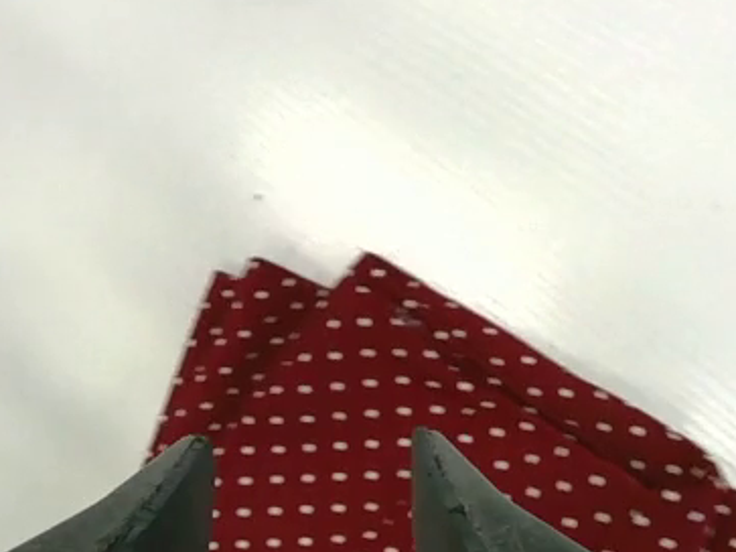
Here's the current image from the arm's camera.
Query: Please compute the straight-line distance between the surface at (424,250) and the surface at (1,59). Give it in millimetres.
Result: Approximately 236 mm.
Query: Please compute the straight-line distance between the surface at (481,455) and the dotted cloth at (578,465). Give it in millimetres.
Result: Approximately 35 mm.
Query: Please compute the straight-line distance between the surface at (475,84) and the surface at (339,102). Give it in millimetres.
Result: Approximately 58 mm.
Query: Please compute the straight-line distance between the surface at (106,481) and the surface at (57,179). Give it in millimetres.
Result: Approximately 145 mm.
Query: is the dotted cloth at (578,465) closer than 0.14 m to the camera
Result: no
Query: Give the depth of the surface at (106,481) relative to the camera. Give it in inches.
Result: 13.9 in, roughly.
